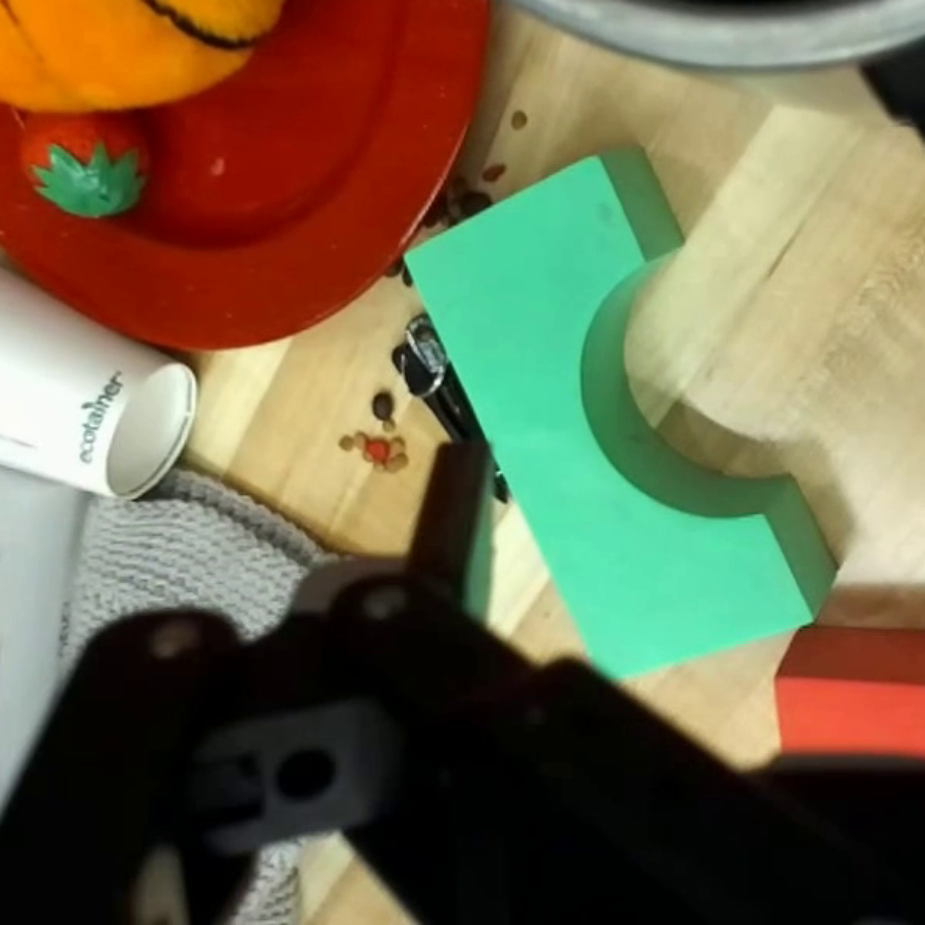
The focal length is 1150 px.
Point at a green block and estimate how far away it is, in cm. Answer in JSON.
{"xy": [685, 552], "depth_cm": 35.0}
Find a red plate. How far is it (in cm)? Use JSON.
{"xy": [303, 153], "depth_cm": 40.4}
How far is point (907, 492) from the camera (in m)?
0.359
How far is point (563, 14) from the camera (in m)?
0.135
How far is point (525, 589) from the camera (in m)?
0.422
